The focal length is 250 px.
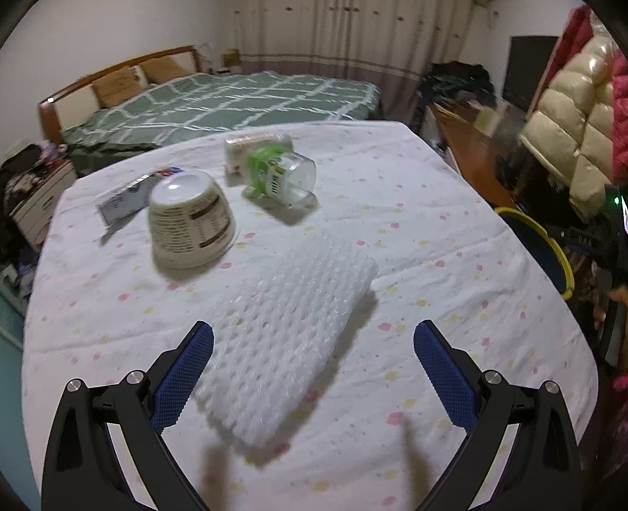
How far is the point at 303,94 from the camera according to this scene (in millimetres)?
1286

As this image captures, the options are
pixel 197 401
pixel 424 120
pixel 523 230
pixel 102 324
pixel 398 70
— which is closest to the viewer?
pixel 197 401

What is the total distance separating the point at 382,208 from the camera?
0.261 meters

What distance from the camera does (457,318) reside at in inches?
6.83

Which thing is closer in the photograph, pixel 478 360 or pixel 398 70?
pixel 478 360

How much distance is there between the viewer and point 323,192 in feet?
0.894

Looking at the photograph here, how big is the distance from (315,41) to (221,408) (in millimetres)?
3241

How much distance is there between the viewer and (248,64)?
242.5 centimetres

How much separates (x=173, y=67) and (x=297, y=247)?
268.8cm

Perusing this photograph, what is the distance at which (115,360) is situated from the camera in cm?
12.7

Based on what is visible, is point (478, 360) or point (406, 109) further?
point (406, 109)

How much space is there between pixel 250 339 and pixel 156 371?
77 millimetres

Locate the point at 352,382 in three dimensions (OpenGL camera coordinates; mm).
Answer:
(24, -79, -140)

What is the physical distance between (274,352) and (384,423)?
8.1cm

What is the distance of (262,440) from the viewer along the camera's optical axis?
0.100 meters

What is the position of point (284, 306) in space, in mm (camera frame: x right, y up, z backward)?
(-19, -33, -160)

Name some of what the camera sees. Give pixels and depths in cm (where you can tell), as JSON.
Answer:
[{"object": "white foam net sleeve", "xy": [289, 338]}, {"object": "green label", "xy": [280, 178], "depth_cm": 22.4}, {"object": "flat packet", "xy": [126, 198], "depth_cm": 21.6}, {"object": "upturned paper bowl", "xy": [191, 228], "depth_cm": 17.7}, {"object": "tub", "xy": [242, 149], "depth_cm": 26.1}, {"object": "white dotted cloth", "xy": [435, 241], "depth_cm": 23.3}]

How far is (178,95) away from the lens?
145.3 centimetres
